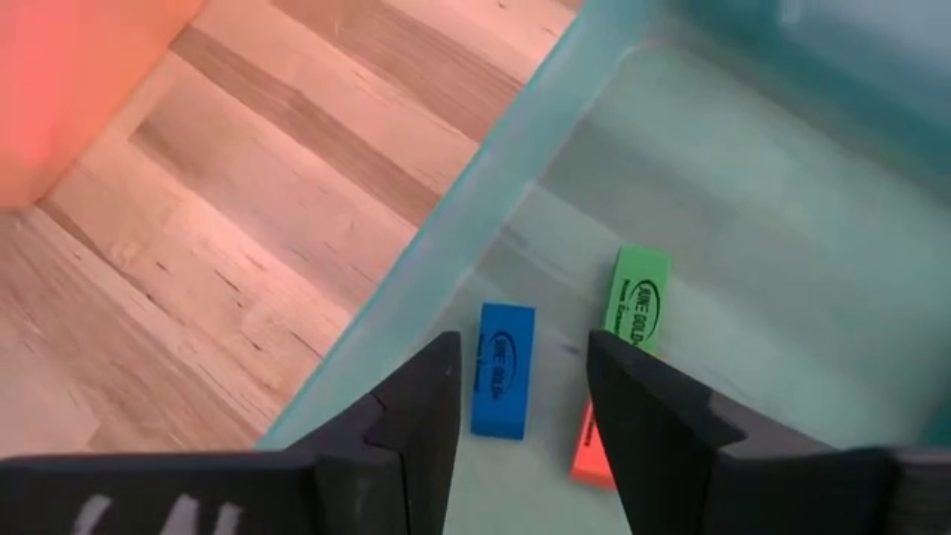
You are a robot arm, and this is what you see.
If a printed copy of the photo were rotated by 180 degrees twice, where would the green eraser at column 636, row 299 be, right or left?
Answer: right
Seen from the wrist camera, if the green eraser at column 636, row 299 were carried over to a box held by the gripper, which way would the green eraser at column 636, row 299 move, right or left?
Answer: left
